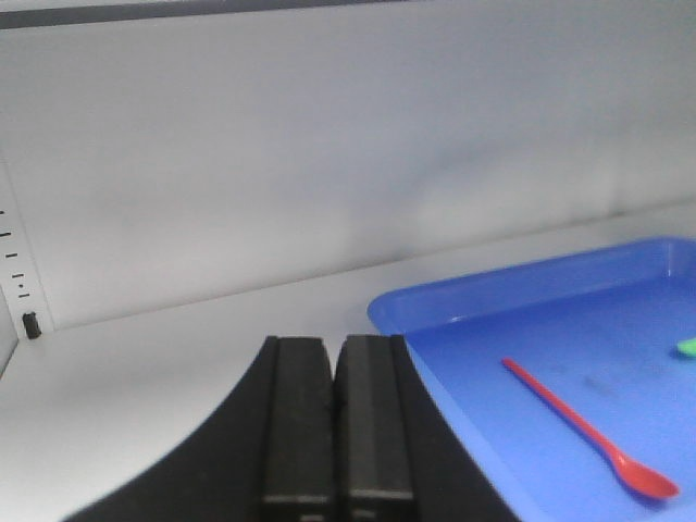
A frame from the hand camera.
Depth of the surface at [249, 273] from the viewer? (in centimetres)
approximately 55.7 centimetres
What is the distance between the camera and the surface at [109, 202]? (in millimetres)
approximately 494 millimetres
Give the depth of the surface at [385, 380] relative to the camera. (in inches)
approximately 3.9 inches
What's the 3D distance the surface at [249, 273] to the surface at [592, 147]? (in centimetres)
approximately 42.5 centimetres
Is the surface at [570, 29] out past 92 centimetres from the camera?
no
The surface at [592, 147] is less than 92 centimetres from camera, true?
yes
